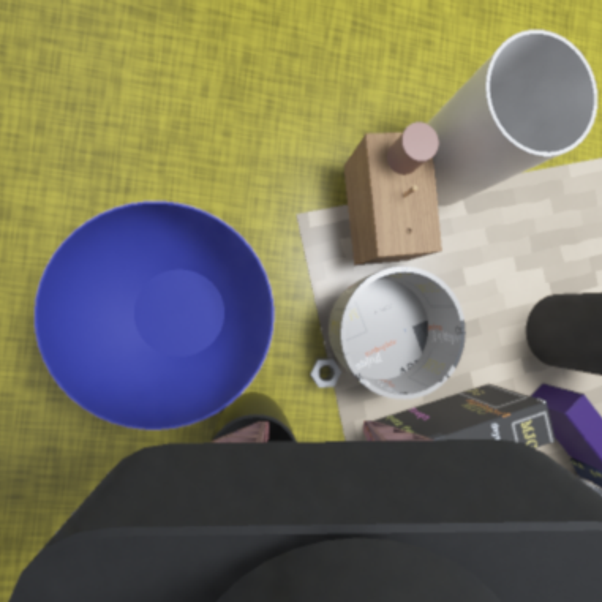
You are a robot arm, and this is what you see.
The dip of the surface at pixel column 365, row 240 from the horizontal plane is 90°.
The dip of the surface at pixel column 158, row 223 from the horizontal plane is 65°.
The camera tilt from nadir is 10°.
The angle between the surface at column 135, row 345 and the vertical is 51°.
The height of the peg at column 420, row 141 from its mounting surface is 1 in.
